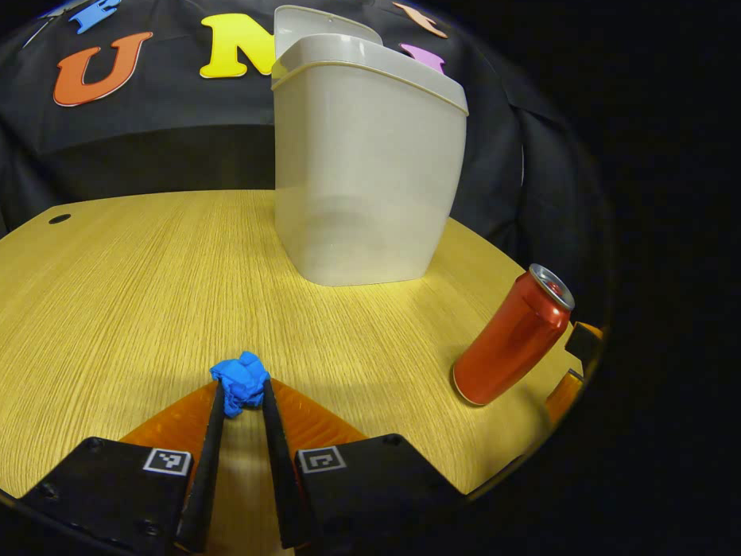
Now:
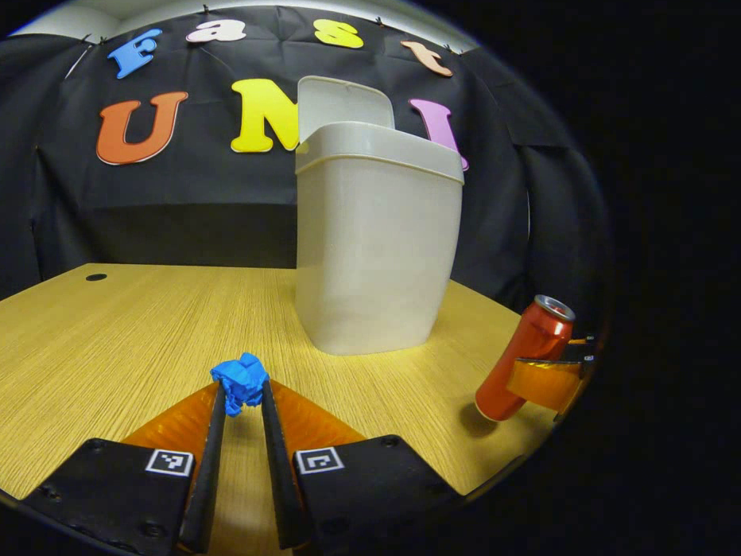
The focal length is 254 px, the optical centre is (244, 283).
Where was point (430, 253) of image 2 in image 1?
[431, 178]
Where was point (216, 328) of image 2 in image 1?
[185, 260]
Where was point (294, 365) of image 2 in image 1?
[277, 298]
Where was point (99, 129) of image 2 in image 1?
[56, 78]
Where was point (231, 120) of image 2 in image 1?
[200, 50]
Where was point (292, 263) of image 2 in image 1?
[270, 184]
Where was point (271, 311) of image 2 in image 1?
[246, 238]
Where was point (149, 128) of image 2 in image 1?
[110, 67]
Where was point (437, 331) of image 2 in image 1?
[435, 266]
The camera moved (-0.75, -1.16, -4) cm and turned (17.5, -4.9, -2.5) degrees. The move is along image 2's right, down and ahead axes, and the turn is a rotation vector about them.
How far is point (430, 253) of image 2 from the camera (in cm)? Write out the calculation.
Match in image 1: (431, 178)
Lens distortion: too large to triangulate
Depth by eye ≈ 21.2 cm
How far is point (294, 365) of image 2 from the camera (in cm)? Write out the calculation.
Match in image 1: (277, 298)
Lens distortion: too large to triangulate
Depth by eye ≈ 25.1 cm
